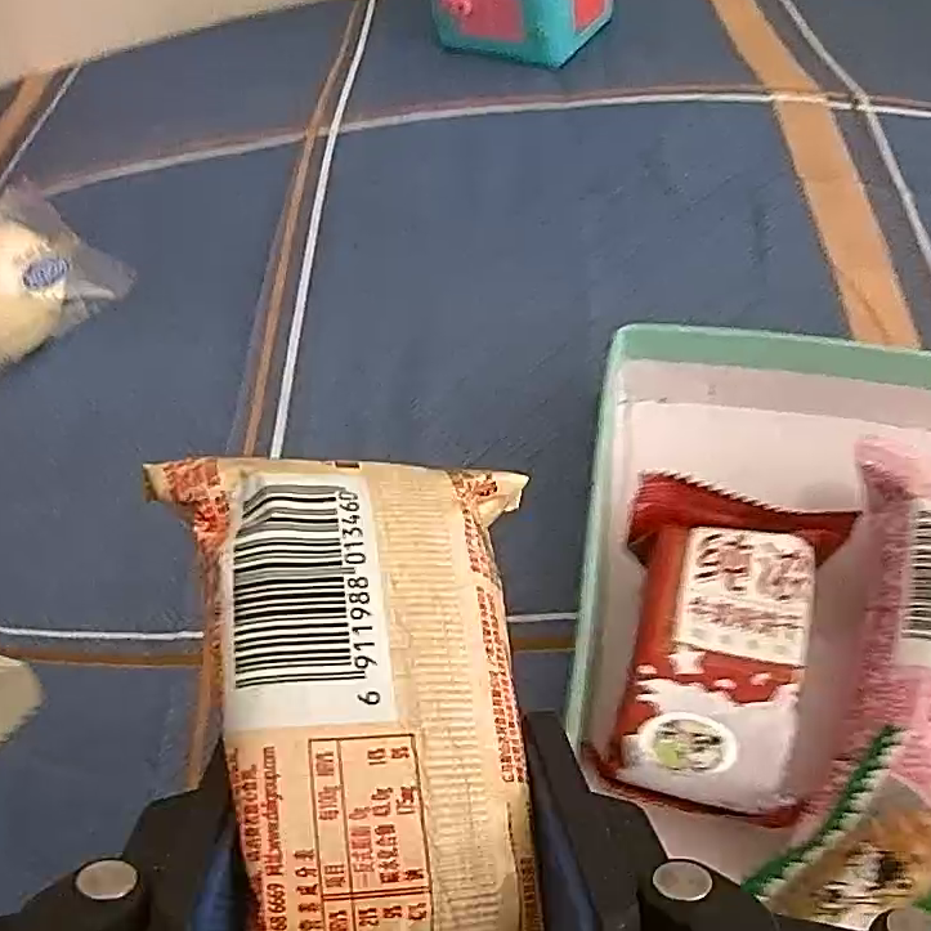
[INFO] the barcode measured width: 16 millimetres
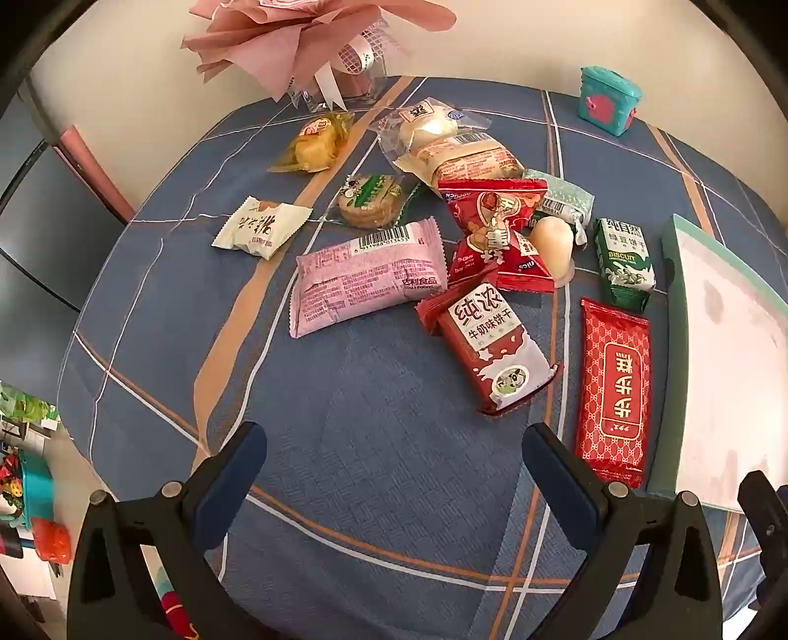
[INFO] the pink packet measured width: 49 millimetres
